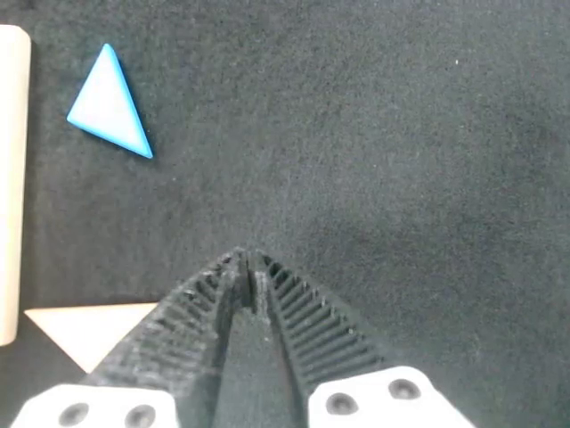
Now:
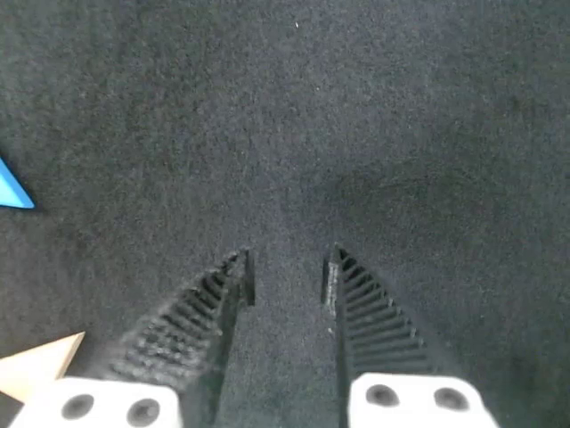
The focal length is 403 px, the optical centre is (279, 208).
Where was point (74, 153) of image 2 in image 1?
[207, 117]
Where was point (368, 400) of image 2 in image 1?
on the gripper
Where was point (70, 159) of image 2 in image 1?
[201, 121]
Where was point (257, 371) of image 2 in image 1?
hidden
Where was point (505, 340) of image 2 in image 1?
out of view
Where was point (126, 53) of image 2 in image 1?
[288, 37]
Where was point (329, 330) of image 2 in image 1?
hidden
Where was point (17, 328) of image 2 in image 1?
[89, 279]
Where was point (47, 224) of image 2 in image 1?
[158, 179]
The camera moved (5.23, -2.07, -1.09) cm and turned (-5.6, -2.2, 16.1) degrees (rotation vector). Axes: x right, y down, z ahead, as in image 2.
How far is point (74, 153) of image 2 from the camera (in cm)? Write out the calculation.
In image 1: (207, 117)
Lens distortion: small
Without the rotation = (207, 117) rotated by (5.6, 2.2, -16.1) degrees = (193, 98)
Parallax in x = 193 − 74 = 119 px
Pixels from centre = 193 − 279 = -86 px
Depth = (focal length × move right − pixels from centre × move ahead) ÷ parallax = (403 × 5.23 − (-86) × (-1.09)) ÷ 119 = (2107.69 − 93.74) ÷ 119 = 2013.95 ÷ 119 = 16.9 cm
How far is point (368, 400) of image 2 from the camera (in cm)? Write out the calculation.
In image 1: it moves with the camera, so can't triangulate
Depth by eye ≈ 7.5 cm
